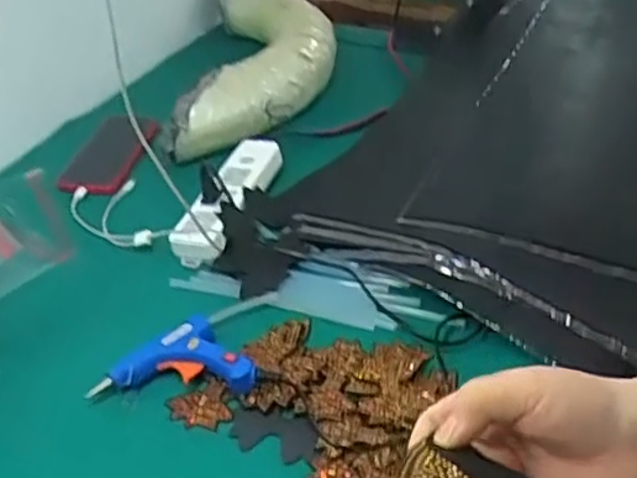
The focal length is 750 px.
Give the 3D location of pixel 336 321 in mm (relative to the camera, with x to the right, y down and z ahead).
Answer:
(17, 79, 716)

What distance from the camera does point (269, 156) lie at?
0.886 meters

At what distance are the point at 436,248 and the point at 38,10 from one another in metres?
0.941

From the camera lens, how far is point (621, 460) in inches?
13.15

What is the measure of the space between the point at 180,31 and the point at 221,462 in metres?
0.835

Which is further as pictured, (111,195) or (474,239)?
(111,195)

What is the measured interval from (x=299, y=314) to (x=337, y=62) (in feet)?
1.642

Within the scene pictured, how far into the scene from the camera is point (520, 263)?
2.165 ft

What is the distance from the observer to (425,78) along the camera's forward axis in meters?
1.082

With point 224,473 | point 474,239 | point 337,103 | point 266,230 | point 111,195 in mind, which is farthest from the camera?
point 337,103

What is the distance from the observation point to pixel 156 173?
92.4cm

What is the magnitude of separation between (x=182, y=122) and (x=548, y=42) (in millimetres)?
476

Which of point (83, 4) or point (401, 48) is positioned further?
point (83, 4)

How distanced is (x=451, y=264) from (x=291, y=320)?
0.158 meters

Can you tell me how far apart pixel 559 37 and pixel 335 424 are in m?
0.620

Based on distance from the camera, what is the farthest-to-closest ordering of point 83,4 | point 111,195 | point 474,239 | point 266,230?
point 83,4, point 111,195, point 266,230, point 474,239

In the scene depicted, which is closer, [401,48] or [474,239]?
[474,239]

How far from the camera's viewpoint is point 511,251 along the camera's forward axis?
2.193 ft

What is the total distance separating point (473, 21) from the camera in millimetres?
1013

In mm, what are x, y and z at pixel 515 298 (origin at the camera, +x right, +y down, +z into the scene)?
(173, 52, 652)

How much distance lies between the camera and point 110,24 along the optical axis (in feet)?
4.238

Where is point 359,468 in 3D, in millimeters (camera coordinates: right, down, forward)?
(32, 177, 578)

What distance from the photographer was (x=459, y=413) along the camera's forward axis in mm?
337
